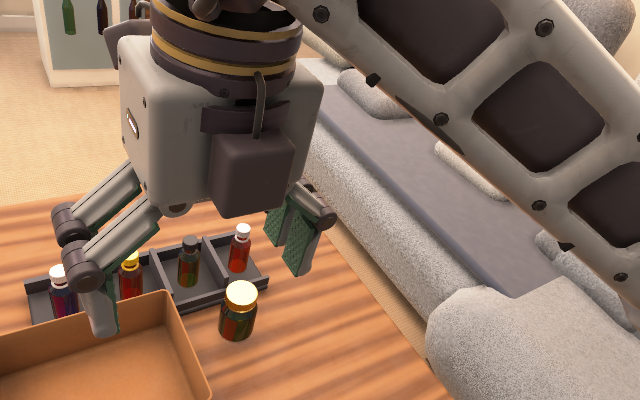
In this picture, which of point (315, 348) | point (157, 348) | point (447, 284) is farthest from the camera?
point (447, 284)

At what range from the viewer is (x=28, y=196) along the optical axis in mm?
1899

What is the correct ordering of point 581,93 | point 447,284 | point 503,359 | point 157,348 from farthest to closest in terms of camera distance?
point 447,284 > point 503,359 > point 157,348 > point 581,93

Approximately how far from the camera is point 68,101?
8.198 ft

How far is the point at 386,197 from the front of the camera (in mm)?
1927

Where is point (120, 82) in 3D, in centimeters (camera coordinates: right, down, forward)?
(-9.2, -5.4, 20.7)

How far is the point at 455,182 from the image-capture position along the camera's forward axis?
201.6cm

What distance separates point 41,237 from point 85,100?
6.772 ft

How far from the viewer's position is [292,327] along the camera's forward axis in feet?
2.454

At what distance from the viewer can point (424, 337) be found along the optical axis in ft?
5.936

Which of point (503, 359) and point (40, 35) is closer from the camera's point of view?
point (503, 359)

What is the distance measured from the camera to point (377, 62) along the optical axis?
16.4 centimetres

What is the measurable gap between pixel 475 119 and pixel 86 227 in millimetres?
195

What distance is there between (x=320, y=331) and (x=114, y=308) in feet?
1.826

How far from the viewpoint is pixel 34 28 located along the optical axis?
9.877 ft

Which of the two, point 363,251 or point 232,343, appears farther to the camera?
point 363,251

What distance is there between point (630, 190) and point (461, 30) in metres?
0.103

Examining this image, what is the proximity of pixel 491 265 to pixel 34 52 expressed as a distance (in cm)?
292.9

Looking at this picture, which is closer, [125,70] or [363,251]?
[125,70]

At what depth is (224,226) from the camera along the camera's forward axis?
0.892m

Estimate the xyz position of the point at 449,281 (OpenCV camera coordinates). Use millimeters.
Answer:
(479, 301, 1665)

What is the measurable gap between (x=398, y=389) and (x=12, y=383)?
0.537m

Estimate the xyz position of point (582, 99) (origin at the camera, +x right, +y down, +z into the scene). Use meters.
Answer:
(0.102, -0.039, 0.176)
